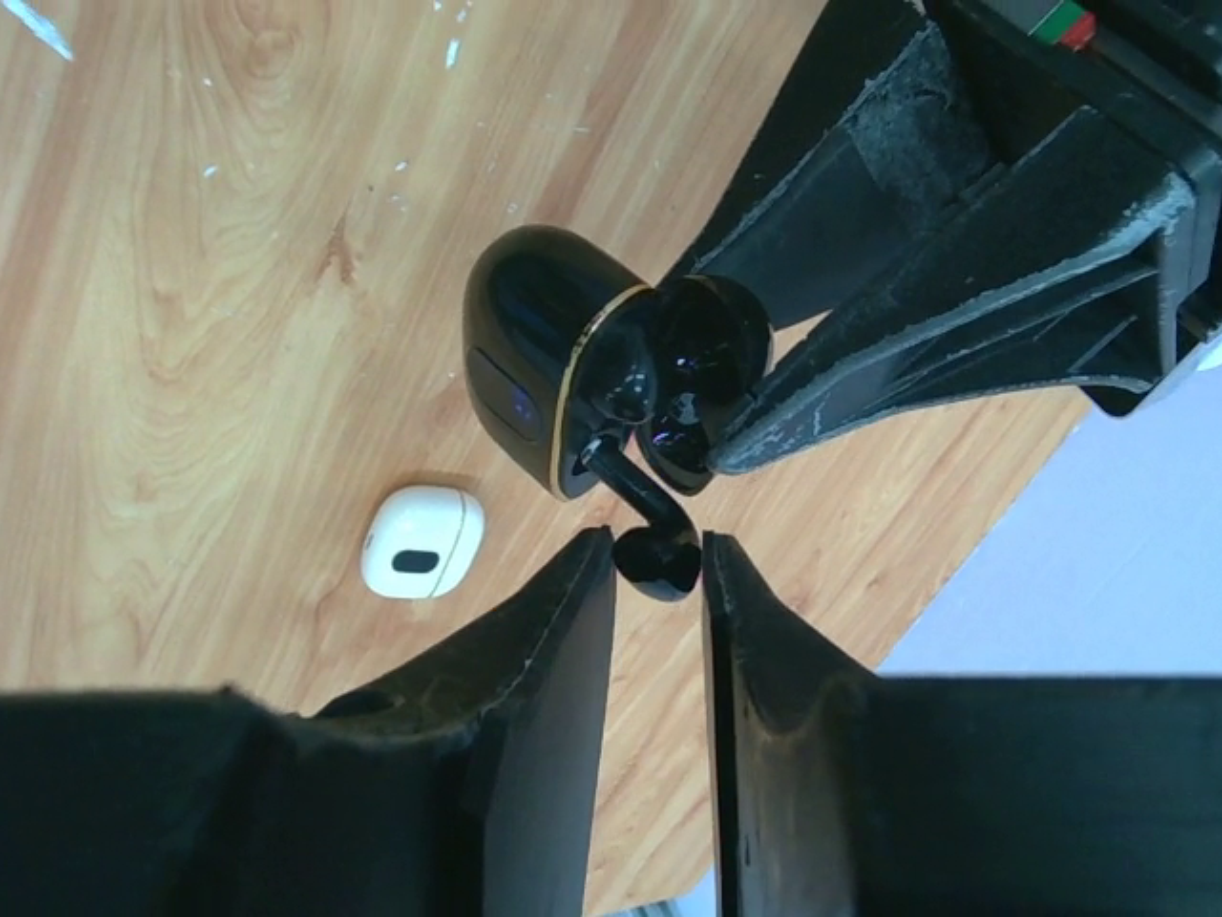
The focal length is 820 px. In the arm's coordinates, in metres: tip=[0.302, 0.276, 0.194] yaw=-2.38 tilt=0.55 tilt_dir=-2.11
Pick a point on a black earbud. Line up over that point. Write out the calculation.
Black earbud: pixel (657, 549)
Going straight down, the gripper lands at: (654, 552)
Error right in the picture ~ -0.001 m
Error up in the picture ~ 0.005 m
Picture right, in the arm's axes = (cos(yaw), sin(yaw)) = (cos(-2.38), sin(-2.38)) = (-0.724, -0.690)
Picture up, in the arm's axes = (-sin(yaw), cos(yaw)) = (0.690, -0.724)
Move = error right * picture right + error up * picture up = -0.001 * (-0.724, -0.690) + 0.005 * (0.690, -0.724) = (0.004, -0.003) m
Goal = tip + move = (0.302, 0.276) + (0.004, -0.003) = (0.306, 0.273) m
Distance to move = sqrt(0.004**2 + (-0.003)**2) = 0.005 m
Already lined up (within 0.02 m)? 0.005 < 0.02, so yes
